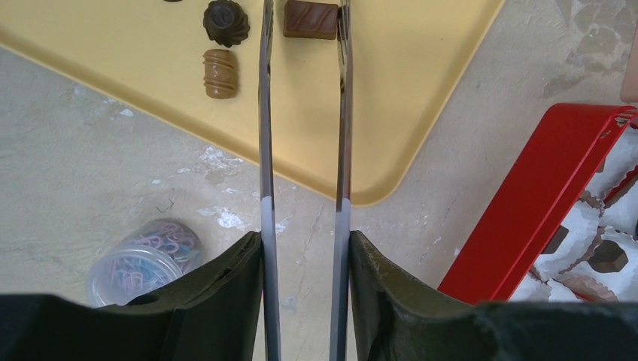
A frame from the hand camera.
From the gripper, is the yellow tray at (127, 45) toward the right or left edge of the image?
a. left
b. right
a. left
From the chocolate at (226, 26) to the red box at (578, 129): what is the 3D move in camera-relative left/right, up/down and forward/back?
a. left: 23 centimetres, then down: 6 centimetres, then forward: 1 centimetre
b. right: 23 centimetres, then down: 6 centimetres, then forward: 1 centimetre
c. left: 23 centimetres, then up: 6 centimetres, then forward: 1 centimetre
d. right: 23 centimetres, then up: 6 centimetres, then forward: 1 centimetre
b. right: 23 centimetres, then down: 6 centimetres, then forward: 1 centimetre
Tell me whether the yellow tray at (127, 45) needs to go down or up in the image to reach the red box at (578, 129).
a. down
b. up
a. down
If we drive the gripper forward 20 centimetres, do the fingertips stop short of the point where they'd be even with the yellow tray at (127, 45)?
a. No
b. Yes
a. No
